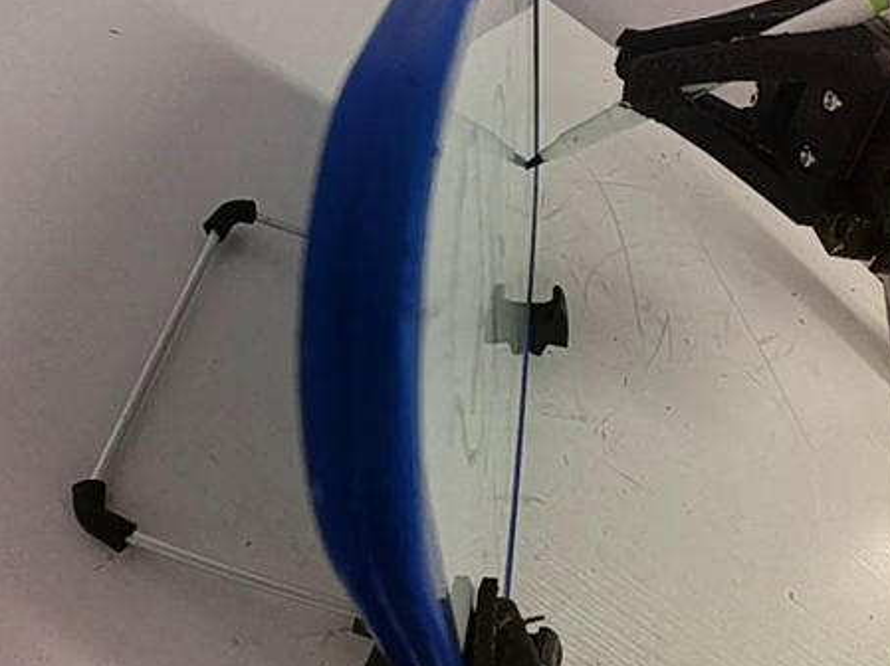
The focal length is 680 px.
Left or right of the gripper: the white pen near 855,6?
Right, judging by the image.
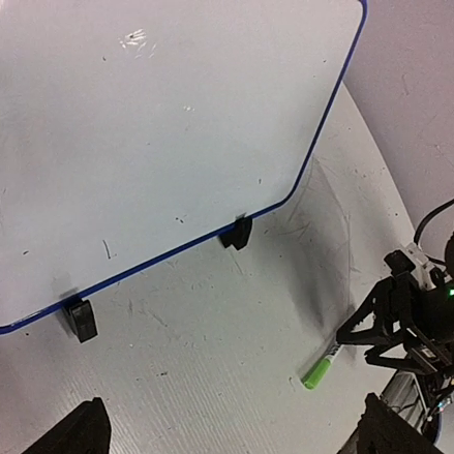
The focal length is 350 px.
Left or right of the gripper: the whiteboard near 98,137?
Left, judging by the image.
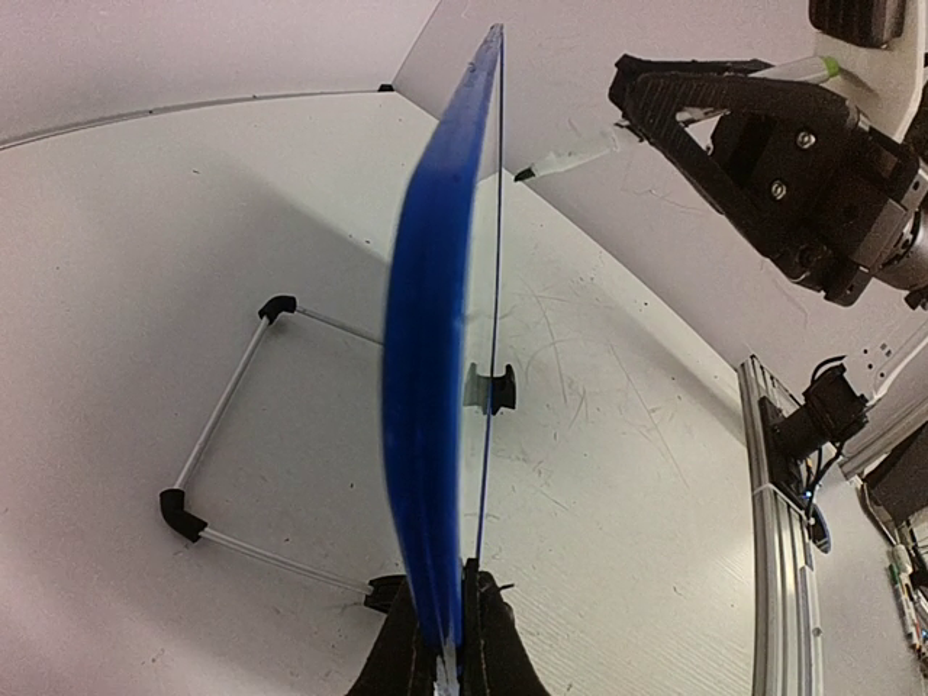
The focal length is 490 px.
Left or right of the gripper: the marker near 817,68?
Right, judging by the image.
